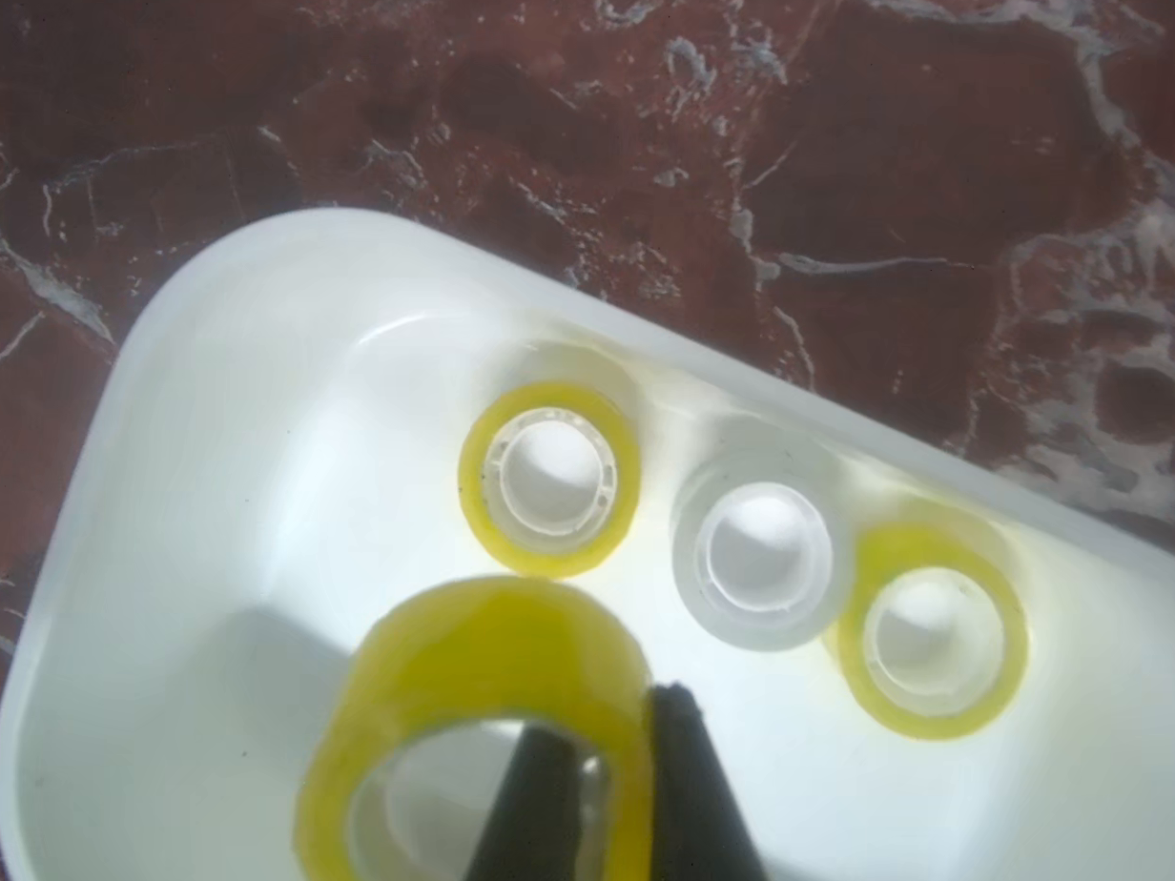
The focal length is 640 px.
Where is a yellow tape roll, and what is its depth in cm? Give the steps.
Location: (899, 549)
Endpoints: (846, 611), (1027, 658)
Size in pixels = √((1027 - 846)² + (658 - 611)²) = 187 px
Physical size ≈ 4.7 cm
Depth = focal length × physical size / size in pixels = 640 × 4.7 / 187 = 16.1 cm
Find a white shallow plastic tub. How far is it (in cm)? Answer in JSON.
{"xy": [263, 514], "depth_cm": 18.8}
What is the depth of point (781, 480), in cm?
16.5
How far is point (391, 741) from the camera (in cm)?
7.8
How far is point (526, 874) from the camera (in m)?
0.06
